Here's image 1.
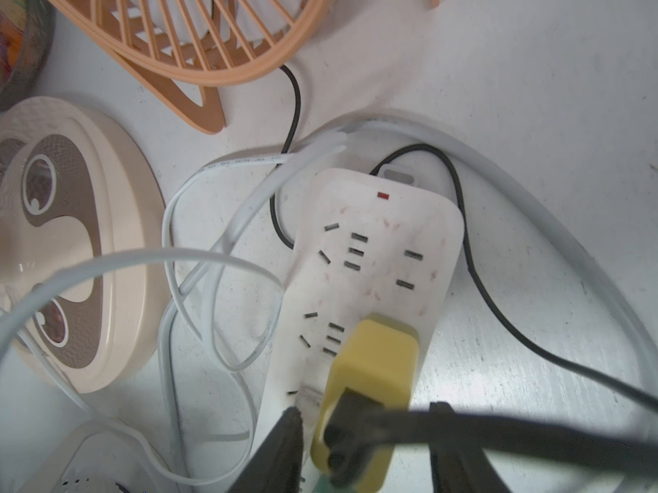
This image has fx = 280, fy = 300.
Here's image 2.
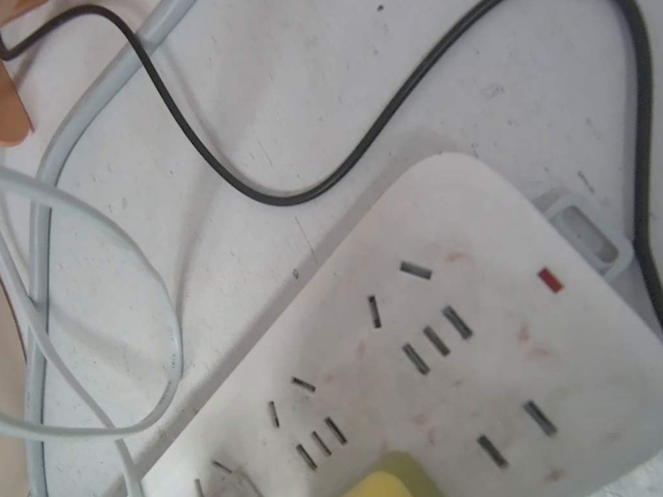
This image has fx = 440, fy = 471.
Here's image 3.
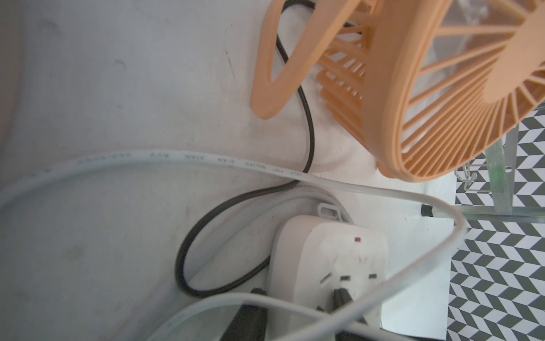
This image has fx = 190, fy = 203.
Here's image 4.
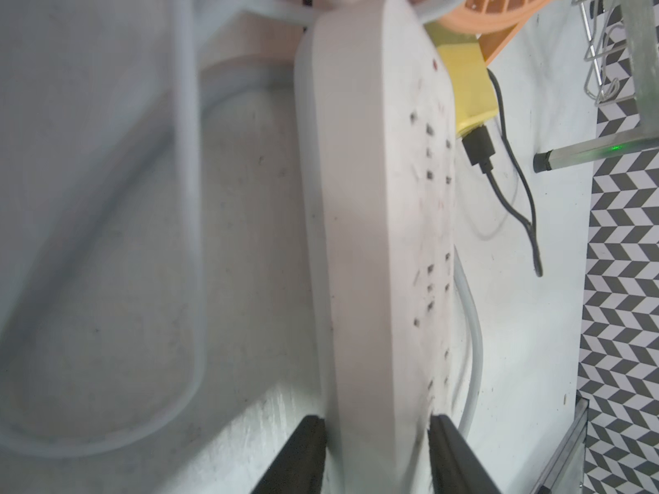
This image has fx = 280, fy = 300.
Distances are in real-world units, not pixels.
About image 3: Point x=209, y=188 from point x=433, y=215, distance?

34.1 cm

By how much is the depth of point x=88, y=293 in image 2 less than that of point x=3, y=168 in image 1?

5.6 cm

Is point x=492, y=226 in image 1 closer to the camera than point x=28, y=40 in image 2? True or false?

true

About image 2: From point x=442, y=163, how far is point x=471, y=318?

3.7 cm

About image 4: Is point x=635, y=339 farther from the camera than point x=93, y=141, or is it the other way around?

point x=635, y=339

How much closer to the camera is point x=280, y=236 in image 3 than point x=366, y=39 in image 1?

3.7 cm

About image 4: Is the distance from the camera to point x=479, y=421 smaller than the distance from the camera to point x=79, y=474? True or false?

false

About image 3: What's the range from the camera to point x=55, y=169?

6.1 cm

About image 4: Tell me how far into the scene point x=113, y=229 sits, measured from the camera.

8.1 cm

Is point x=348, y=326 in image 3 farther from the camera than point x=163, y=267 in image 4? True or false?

false

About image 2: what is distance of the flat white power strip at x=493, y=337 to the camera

11.0 cm

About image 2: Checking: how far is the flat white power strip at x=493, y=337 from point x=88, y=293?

15.8 cm

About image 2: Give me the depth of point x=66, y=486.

19.2 cm

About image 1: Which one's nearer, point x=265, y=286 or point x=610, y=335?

point x=610, y=335

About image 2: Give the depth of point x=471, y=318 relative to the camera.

11.2 cm

